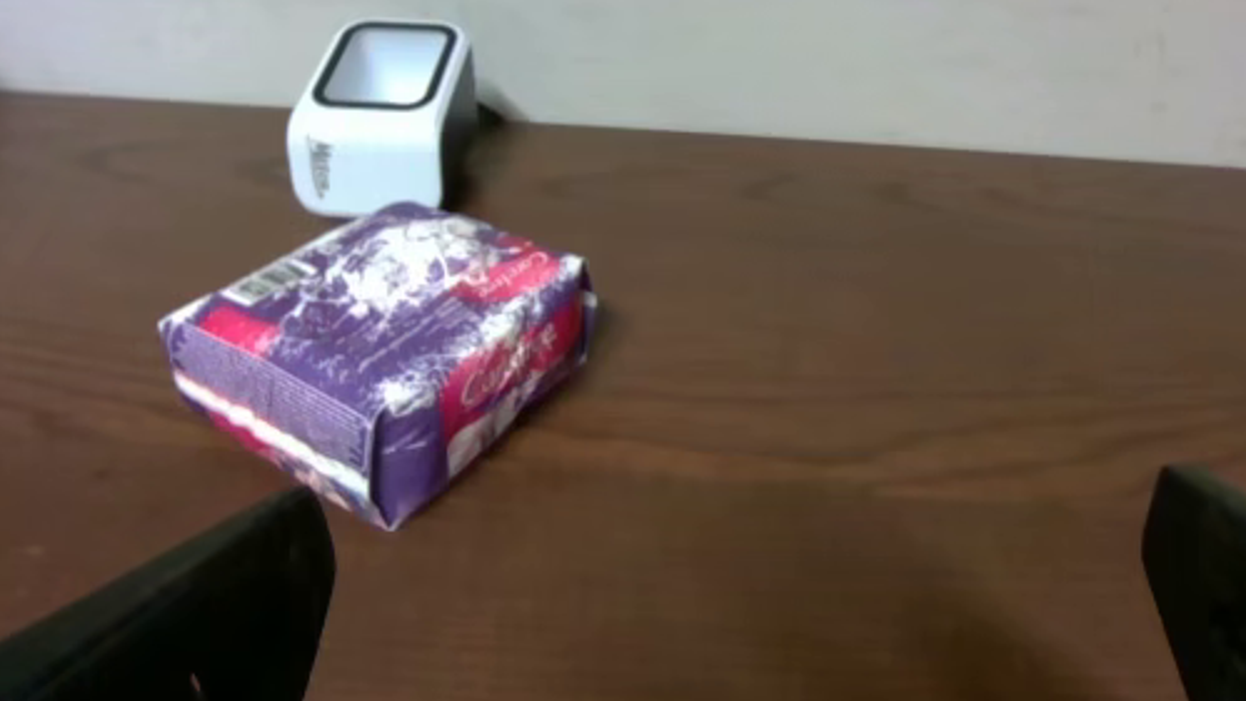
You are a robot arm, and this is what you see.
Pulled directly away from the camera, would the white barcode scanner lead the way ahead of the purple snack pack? Yes.
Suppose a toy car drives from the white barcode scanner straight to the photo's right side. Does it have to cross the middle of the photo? Yes.
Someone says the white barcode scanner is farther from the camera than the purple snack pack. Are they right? Yes.
